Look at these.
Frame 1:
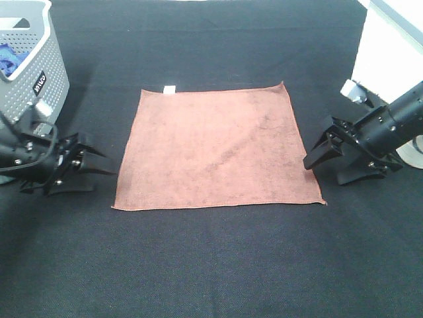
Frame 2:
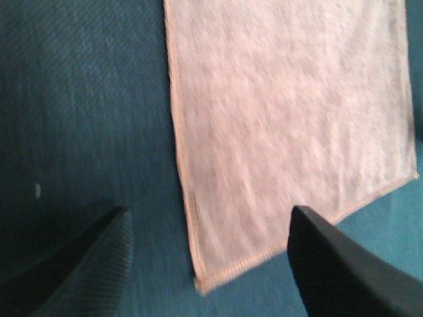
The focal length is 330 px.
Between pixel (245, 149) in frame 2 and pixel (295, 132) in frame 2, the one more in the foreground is pixel (245, 149) in frame 2.
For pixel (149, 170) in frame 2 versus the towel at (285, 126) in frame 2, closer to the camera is pixel (149, 170) in frame 2.
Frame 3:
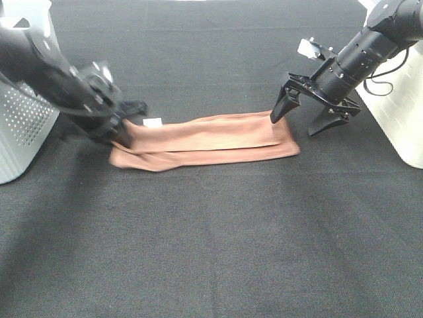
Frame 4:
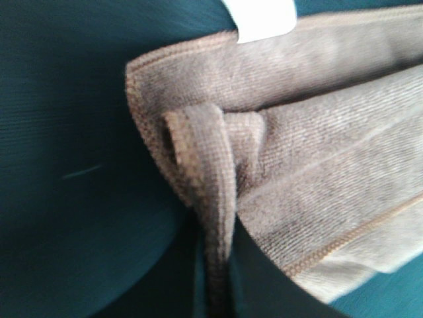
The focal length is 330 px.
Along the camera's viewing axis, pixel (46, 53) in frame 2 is 0.119 m out.
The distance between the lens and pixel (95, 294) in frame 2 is 0.085 m.
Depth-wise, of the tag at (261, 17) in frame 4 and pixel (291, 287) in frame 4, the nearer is pixel (291, 287) in frame 4.
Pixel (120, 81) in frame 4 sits 0.129 m from the camera.
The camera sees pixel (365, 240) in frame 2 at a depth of 0.294 m.
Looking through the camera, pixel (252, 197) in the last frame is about 0.144 m away.
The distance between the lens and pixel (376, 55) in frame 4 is 0.181 m.
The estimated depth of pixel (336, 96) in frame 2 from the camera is 0.260 m.
